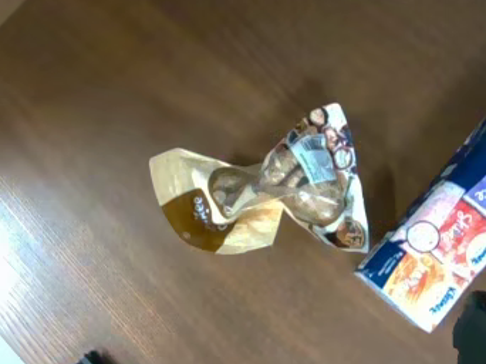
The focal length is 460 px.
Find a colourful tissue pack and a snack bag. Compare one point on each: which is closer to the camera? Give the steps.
Colourful tissue pack: pixel (421, 266), depth ≈ 39.2 cm
Snack bag: pixel (222, 201), depth ≈ 43.7 cm
Compare the depths: 39.2 < 43.7
Closer: colourful tissue pack
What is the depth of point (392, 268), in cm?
39.7
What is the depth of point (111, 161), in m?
0.51
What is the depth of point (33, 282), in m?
0.49
